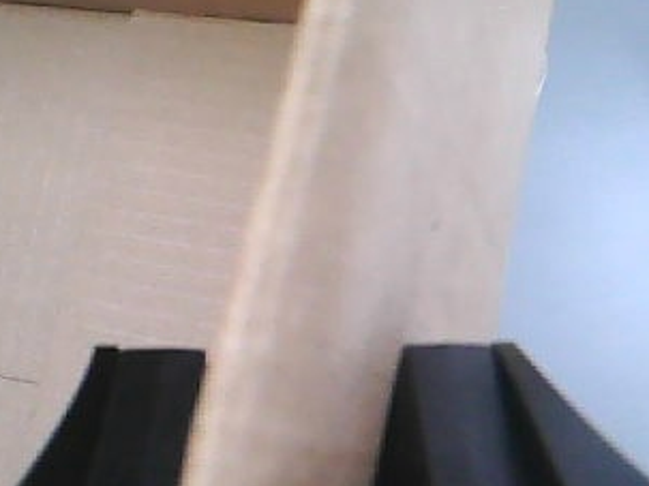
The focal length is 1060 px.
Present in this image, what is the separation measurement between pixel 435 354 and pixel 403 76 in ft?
0.090

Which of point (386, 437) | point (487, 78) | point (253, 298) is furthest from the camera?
point (487, 78)

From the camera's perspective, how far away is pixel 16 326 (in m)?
0.344

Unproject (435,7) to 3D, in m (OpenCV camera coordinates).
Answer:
(0.012, -0.026, 0.117)

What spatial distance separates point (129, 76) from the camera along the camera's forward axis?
354 mm

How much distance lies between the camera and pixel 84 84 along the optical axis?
14.14 inches

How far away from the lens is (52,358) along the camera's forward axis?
1.111 feet

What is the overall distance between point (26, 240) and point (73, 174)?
2.6 centimetres

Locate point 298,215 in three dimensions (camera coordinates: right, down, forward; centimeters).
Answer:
(-0.2, -0.2, 8.1)

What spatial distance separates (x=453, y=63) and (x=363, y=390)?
0.051m

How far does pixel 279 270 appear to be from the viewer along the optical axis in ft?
0.260

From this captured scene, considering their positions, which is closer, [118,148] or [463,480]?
[463,480]

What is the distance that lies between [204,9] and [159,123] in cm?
4.0

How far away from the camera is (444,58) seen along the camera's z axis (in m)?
0.127

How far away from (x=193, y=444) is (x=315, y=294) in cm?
1.5

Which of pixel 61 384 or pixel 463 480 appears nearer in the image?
pixel 463 480

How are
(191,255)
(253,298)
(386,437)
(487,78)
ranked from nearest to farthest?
(253,298)
(386,437)
(487,78)
(191,255)

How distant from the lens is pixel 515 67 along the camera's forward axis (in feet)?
0.638

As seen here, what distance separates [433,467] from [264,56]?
260 mm

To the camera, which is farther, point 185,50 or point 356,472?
point 185,50

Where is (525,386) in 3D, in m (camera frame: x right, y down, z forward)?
(0.018, 0.013, 0.101)

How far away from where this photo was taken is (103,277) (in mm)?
341

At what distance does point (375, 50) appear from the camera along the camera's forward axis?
0.094 metres
